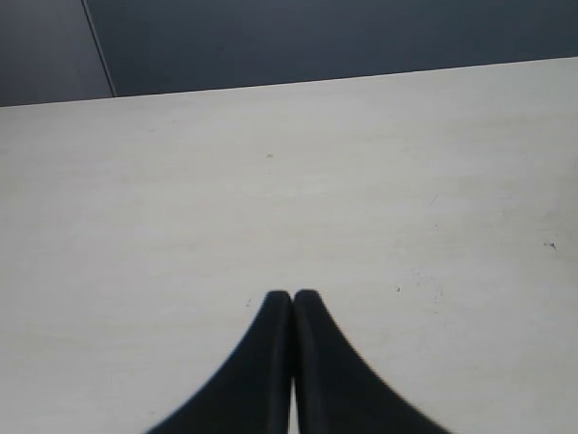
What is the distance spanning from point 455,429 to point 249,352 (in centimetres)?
22.8

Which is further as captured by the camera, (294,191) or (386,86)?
(386,86)

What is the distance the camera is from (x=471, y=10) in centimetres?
87.7

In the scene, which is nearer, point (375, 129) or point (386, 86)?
point (375, 129)

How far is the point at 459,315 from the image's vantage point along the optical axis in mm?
331

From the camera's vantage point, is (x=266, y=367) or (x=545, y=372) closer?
(x=266, y=367)

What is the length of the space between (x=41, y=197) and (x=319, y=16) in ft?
1.977

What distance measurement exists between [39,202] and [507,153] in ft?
1.583

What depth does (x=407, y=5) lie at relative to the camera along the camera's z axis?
867 mm

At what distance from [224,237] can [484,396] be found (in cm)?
23.4

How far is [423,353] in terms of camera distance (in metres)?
0.309

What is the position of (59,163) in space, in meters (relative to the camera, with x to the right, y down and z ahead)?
(-0.264, -0.062, 0.547)

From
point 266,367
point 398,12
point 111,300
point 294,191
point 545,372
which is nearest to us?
point 266,367

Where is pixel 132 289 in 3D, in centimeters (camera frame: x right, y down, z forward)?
(-12.3, 5.7, 37.6)

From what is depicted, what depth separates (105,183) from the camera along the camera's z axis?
0.507 metres

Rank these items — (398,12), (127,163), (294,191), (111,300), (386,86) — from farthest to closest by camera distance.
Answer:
(398,12) > (386,86) > (127,163) > (294,191) > (111,300)

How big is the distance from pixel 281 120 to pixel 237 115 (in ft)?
0.203

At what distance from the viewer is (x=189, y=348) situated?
0.327 meters

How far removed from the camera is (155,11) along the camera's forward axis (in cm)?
86.3

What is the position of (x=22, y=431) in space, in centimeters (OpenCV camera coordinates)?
(-15.9, 12.7, 28.9)

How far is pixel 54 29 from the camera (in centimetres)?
85.0

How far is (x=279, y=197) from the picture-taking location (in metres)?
0.461

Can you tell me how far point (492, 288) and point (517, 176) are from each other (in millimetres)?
159
